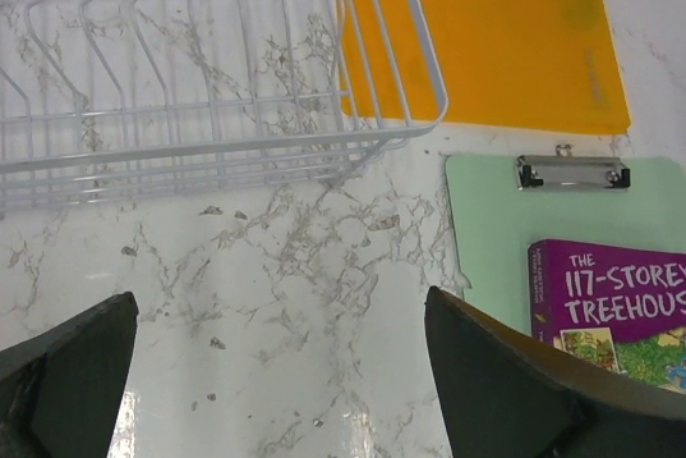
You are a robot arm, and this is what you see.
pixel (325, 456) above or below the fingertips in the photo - below
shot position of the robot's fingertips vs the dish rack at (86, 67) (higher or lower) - lower
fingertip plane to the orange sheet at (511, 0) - 36.2 centimetres
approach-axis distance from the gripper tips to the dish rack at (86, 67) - 25.4 centimetres
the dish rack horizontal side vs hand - left
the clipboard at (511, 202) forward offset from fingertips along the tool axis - 18.8 centimetres
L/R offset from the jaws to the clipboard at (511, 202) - 17.8 centimetres right
